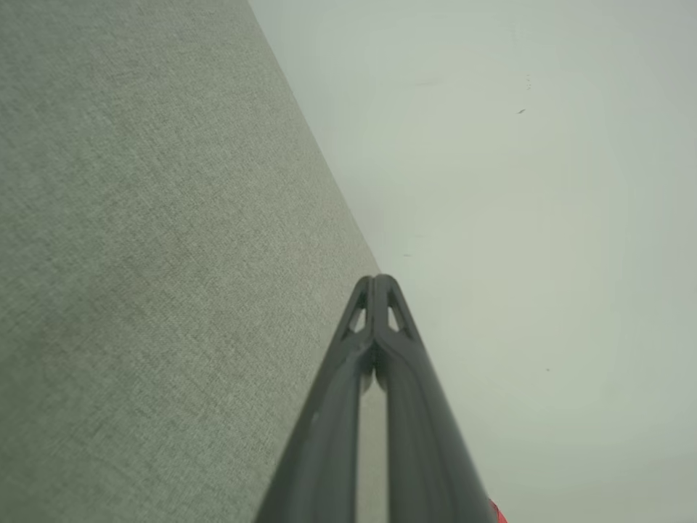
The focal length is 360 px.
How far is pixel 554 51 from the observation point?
0.417 m

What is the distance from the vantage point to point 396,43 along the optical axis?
45.0 cm

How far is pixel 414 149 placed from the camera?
0.485 metres

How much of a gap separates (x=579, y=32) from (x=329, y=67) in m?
0.310

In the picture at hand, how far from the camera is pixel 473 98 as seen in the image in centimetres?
44.9

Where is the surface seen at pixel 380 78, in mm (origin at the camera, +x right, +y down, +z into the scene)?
(43, -239, 462)

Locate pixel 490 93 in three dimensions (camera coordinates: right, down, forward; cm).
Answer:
(18.2, -21.6, 44.3)

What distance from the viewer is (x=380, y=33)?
452 mm

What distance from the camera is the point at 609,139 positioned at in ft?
1.411

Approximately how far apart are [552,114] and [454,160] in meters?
0.133

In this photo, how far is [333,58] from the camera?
46.9 centimetres

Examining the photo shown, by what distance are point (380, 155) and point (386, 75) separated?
101 mm

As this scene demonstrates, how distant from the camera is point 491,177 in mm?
478

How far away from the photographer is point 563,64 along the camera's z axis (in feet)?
1.372

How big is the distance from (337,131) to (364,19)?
5.55 inches

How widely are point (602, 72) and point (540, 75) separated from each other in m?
0.073

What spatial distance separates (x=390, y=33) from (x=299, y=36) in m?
0.120

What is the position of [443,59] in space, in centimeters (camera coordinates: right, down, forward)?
(12.0, -25.5, 44.3)
